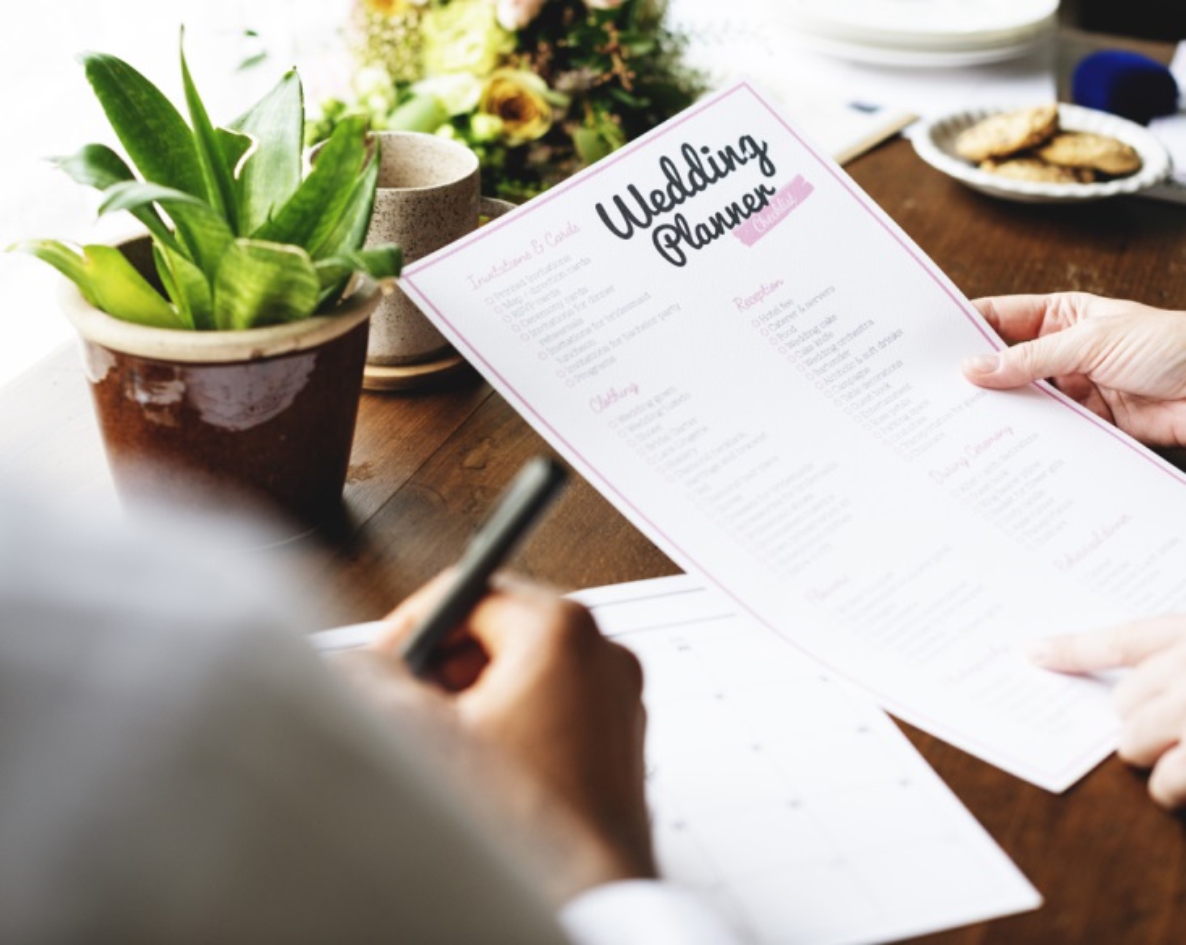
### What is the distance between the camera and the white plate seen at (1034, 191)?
105.0 centimeters

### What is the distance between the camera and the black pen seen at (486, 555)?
60.1 centimeters

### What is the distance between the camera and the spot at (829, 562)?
74.7 centimeters

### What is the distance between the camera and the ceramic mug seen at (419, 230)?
82.1 centimeters

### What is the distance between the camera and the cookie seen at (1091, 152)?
107.1 centimeters

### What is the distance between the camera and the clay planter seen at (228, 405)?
71.5 centimeters

